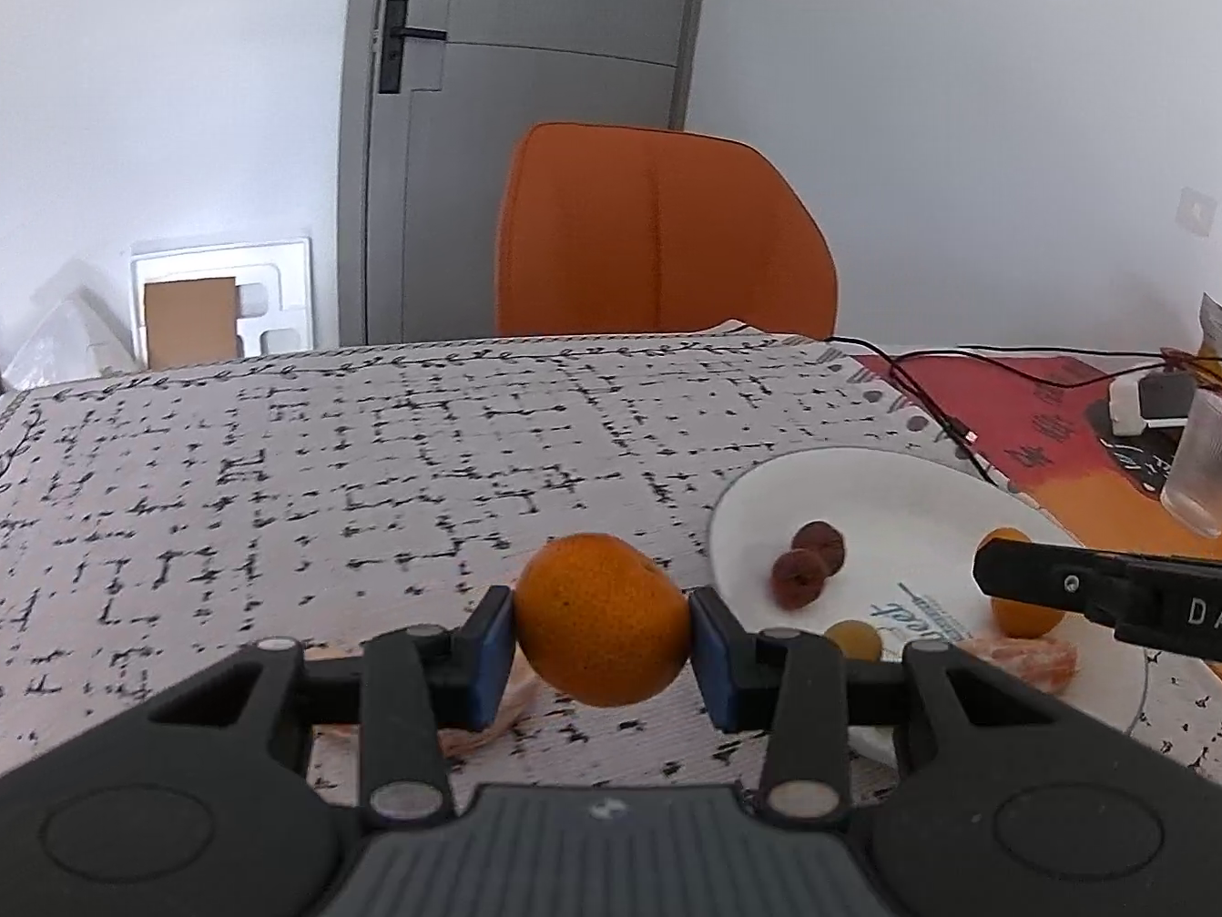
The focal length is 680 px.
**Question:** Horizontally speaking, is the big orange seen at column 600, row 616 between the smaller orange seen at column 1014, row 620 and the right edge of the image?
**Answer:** no

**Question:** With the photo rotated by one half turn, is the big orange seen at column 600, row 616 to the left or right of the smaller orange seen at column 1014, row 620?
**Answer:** right

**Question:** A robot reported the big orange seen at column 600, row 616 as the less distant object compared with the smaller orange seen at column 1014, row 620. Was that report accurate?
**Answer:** yes

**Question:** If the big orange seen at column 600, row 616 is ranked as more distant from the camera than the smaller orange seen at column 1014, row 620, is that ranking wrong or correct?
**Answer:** wrong

